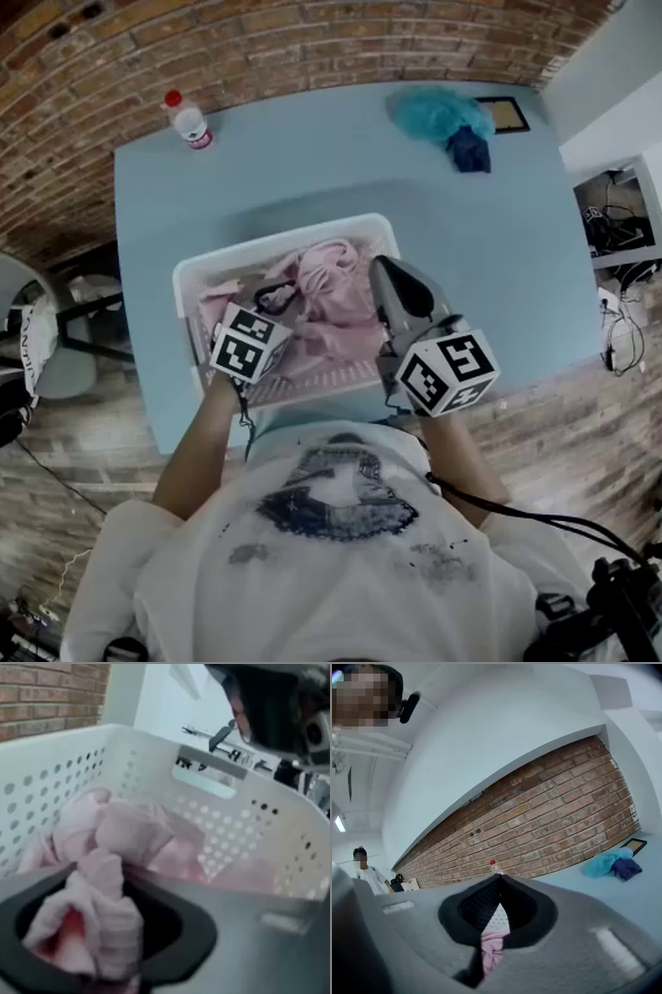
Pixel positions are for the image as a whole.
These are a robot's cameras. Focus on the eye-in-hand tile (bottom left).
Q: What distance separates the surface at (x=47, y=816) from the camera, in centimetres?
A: The surface at (x=47, y=816) sits about 13.8 cm away.
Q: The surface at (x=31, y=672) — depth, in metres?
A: Depth: 0.291 m.
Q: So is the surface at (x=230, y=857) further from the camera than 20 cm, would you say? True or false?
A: true
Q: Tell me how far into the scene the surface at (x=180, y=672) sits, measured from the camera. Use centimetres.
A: It's roughly 180.4 cm from the lens.
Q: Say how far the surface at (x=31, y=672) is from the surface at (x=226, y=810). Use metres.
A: ~0.621 m
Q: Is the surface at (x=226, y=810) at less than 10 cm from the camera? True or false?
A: false
